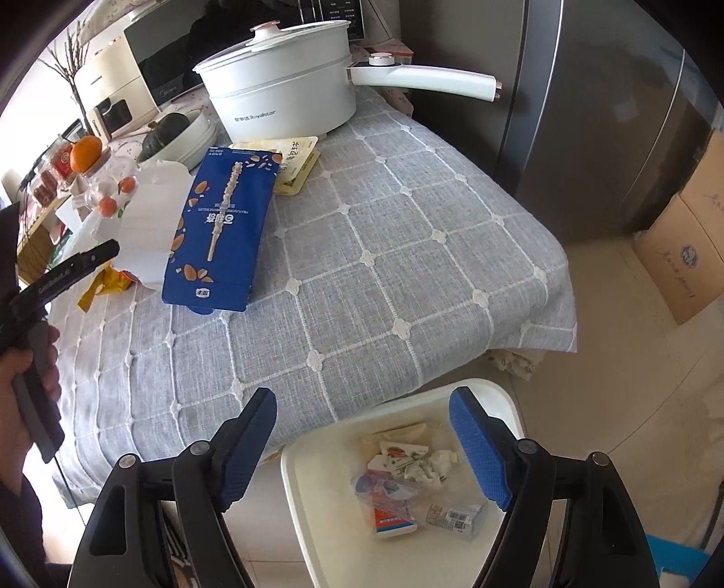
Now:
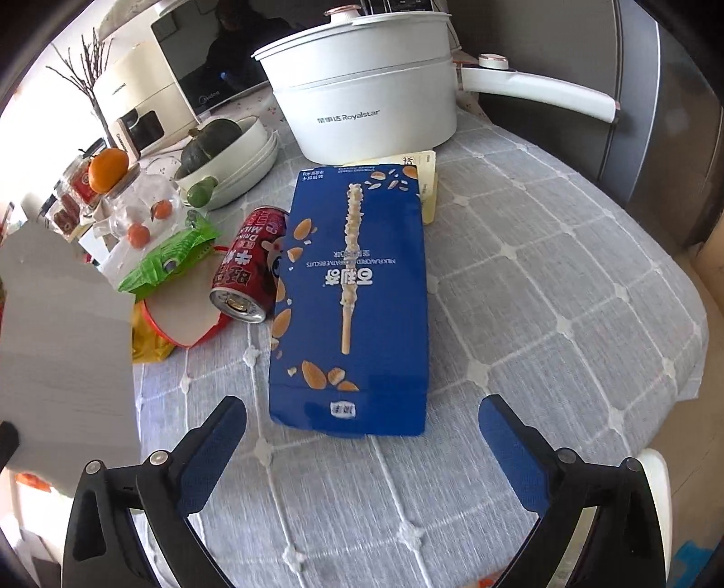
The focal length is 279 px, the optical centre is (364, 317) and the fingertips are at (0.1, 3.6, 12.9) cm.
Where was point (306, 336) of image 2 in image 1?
[190, 250]
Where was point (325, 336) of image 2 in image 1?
[200, 251]
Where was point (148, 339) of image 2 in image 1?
[113, 278]
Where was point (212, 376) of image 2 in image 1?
[150, 298]
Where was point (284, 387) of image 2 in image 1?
[172, 279]
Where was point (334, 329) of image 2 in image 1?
[206, 247]
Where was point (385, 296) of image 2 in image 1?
[237, 231]
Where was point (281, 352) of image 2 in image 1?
[174, 259]
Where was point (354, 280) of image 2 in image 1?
[222, 220]
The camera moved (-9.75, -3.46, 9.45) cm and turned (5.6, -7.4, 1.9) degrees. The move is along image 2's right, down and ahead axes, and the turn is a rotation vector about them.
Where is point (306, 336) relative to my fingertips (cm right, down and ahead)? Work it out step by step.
Same point in image 1: (190, 250)
Lens distortion: too large to triangulate
Estimated depth ≈ 14.2 cm
Right of the camera = (x - centre x) · depth / focal length = (306 - 364) · 14.2 / 279 = -3.0 cm
Down from the camera = (y - centre y) · depth / focal length = (336 - 317) · 14.2 / 279 = 1.0 cm
Offset = (right, down, depth) - fingertips = (-3.0, 1.0, 14.2) - (0.1, 3.6, 12.9) = (-3.1, -2.6, 1.3) cm
Is that point where the fingertips would close? no
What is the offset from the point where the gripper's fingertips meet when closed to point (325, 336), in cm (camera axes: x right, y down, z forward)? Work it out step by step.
Same point in image 1: (200, 251)
Lens distortion: too large to triangulate
Estimated depth ≈ 14.2 cm
Right of the camera = (x - centre x) · depth / focal length = (325 - 364) · 14.2 / 279 = -2.0 cm
Down from the camera = (y - centre y) · depth / focal length = (336 - 317) · 14.2 / 279 = 1.0 cm
Offset = (right, down, depth) - fingertips = (-2.0, 1.0, 14.2) - (0.1, 3.6, 12.9) = (-2.1, -2.6, 1.3) cm
Is that point where the fingertips would close? no
